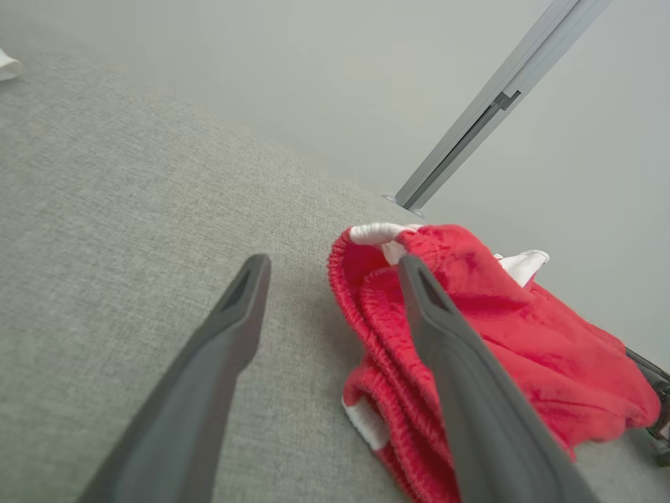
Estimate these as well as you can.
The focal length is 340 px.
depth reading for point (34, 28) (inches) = 8.9
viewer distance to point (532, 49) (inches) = 19.1
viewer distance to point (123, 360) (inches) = 4.5
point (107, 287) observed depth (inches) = 5.1
